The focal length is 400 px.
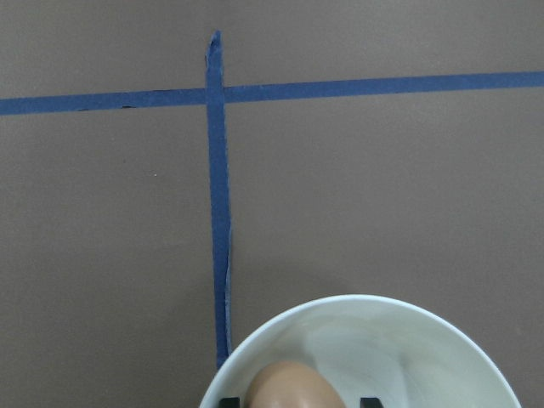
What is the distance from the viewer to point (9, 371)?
0.18 m

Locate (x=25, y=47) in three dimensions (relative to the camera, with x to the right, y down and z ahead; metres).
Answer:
(-0.139, -0.089, 0.221)

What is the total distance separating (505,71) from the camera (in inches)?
9.01

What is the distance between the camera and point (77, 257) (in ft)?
0.63

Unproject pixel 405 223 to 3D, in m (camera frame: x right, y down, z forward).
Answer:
(0.068, 0.009, 0.203)

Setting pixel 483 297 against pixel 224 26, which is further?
pixel 224 26

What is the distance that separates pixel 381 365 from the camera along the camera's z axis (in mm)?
183

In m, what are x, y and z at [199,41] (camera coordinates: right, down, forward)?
(-0.042, -0.094, 0.226)

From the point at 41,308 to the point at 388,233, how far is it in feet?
0.56

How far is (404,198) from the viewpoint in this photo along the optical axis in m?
0.21

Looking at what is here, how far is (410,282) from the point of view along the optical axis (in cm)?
19.5

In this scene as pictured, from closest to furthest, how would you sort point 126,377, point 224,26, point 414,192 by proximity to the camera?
point 126,377
point 414,192
point 224,26

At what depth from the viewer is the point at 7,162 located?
0.20 m

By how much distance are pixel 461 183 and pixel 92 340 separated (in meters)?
0.20

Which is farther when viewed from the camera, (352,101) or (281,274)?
(352,101)

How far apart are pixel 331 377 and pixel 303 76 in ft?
0.52

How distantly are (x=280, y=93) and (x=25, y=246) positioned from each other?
152mm

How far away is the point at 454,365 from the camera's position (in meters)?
0.17

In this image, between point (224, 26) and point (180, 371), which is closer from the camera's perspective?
point (180, 371)

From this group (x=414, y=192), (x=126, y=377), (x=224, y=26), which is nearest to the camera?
(x=126, y=377)

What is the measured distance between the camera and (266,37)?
0.23 metres

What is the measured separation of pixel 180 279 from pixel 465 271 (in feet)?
0.46

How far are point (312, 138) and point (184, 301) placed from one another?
106 mm
